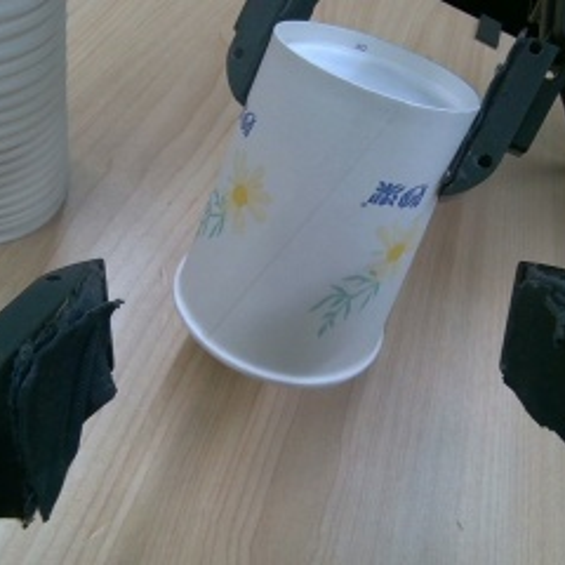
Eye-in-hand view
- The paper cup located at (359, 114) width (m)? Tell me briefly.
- The true width of the paper cup located at (359, 114) is 0.052 m.
